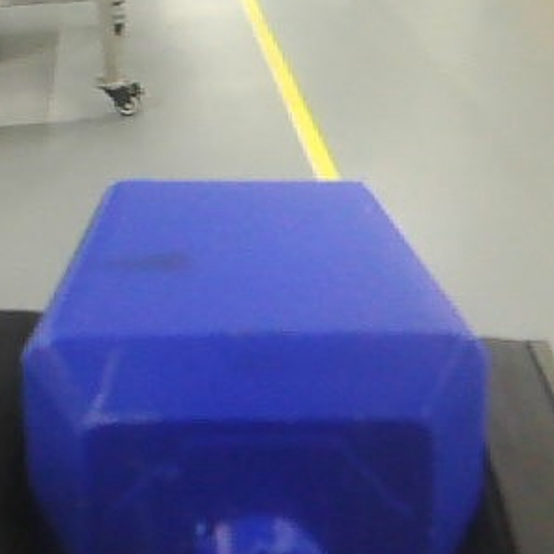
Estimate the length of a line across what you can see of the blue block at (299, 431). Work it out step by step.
True size ≈ 4.2 cm
Opposite edges: (26, 429), (483, 433)
Apparent size = √((483 − 26)² + (433 − 429)²) = 457 px
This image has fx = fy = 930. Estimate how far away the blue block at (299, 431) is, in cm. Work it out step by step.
Depth = focal length × true size / apparent size = 930 × 4.2 / 457 = 8.5 cm
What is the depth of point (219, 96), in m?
2.638
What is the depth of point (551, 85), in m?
2.607
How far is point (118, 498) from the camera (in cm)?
8.0
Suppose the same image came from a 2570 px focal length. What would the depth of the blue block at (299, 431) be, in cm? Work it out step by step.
Depth = focal length × true size / apparent size = 2570 × 4.2 / 457 = 23.6 cm
